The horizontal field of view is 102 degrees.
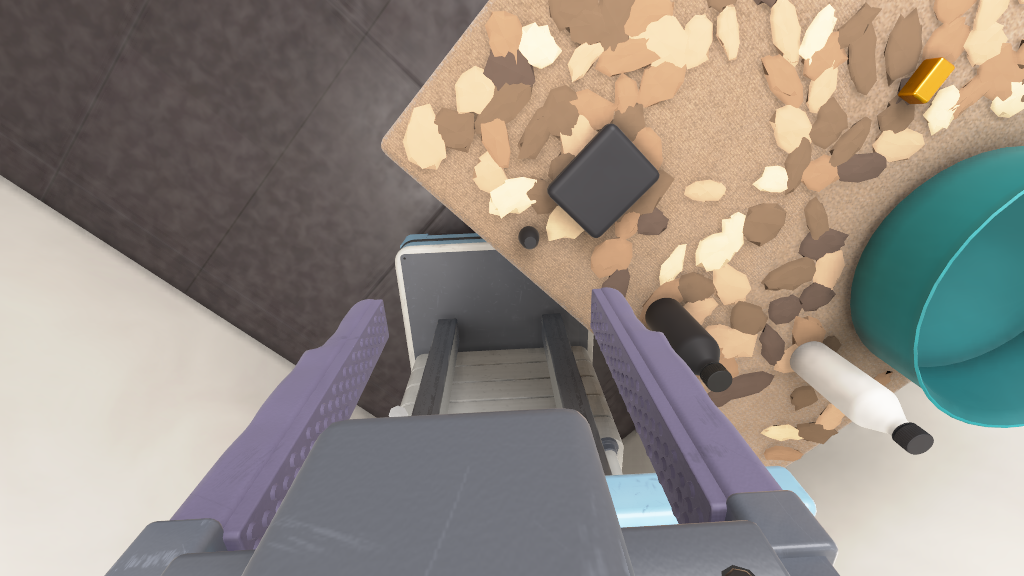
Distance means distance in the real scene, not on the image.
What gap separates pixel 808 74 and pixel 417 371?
103.0 cm

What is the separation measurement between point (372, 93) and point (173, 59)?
528 mm

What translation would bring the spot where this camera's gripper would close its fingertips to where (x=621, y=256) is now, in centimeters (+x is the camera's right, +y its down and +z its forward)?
(16.8, -5.5, 44.3)

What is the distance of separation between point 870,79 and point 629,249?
1.180ft

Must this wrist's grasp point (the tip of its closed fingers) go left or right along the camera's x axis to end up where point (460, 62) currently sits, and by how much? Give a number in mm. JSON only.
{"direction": "left", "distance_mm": 53}

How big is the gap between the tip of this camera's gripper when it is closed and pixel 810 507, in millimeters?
354

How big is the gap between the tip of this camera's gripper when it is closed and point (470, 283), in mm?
1017

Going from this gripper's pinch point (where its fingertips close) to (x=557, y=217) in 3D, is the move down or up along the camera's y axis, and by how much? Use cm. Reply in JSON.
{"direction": "up", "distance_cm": 10.8}

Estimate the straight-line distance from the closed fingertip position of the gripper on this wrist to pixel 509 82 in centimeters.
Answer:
43.9

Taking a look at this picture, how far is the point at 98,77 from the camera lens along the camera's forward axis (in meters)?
1.150

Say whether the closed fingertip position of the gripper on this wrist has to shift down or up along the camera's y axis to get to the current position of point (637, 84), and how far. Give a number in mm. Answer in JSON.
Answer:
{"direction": "up", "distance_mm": 265}

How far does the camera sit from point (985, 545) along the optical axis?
0.796 m

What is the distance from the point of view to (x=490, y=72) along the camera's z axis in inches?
20.29

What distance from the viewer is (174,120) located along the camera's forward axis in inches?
47.11

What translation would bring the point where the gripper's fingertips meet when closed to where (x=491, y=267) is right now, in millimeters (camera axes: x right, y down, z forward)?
(-47, -66, 995)

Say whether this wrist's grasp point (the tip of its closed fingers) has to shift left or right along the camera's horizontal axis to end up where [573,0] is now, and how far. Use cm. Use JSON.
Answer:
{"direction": "right", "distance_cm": 8.0}

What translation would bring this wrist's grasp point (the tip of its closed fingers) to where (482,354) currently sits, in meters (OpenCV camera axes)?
(-0.077, 0.185, 1.071)

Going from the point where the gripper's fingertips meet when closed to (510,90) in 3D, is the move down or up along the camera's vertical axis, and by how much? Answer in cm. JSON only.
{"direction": "up", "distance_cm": 25.5}

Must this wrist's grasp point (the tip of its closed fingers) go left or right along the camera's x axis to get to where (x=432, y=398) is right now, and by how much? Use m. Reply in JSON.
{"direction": "left", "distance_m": 0.156}

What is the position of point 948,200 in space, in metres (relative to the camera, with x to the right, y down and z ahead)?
(0.548, -0.110, 0.530)
